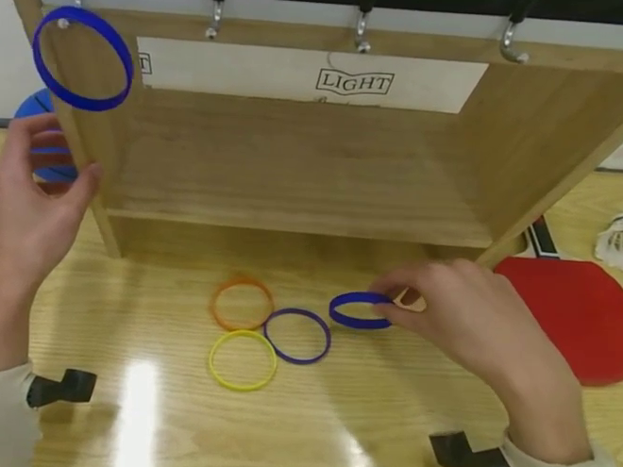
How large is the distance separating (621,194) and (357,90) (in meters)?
0.383

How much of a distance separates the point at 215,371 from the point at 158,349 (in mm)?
63

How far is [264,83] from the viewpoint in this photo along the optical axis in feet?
1.928

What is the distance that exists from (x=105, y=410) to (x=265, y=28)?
38.3cm

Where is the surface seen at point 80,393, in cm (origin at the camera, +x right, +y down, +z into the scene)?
(-18.1, 14.1, 34.6)

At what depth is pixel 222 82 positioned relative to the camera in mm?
585

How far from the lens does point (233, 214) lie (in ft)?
1.479

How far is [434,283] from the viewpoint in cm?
36.7

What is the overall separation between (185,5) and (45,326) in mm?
374

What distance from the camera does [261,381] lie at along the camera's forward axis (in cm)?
46.1

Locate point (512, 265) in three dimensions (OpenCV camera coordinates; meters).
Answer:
(0.213, 0.039, 0.564)

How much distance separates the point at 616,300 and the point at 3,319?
22.98 inches

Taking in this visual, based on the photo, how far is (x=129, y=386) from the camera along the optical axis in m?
0.428

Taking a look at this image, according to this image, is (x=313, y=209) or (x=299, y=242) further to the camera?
(x=299, y=242)

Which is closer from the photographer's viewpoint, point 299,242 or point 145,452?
point 145,452

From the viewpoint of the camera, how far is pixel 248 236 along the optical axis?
0.562 metres

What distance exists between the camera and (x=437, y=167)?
20.88 inches

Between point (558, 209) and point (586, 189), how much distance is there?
7.0cm

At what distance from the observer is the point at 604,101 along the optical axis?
372 millimetres

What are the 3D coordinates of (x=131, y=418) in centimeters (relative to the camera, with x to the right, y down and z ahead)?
(-16.5, 19.0, 41.4)
